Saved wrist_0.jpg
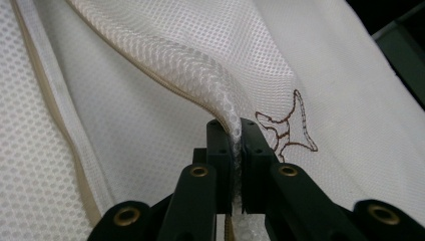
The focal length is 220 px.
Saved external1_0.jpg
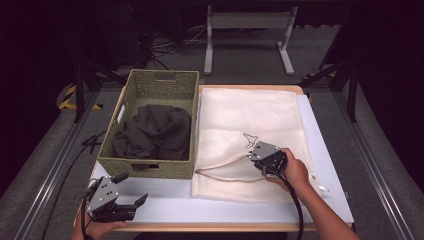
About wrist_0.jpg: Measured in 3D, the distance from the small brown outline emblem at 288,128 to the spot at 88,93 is 7 inches.
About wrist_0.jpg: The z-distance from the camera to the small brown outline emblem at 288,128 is 8 inches.
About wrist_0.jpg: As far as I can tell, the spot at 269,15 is 10 inches from the camera.
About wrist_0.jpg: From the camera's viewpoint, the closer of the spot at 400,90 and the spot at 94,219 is the spot at 94,219.
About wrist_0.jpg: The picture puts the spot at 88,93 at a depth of 6 inches.
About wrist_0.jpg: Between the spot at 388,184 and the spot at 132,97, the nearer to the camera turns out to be the spot at 132,97.
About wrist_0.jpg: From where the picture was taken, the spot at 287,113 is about 8 inches away.
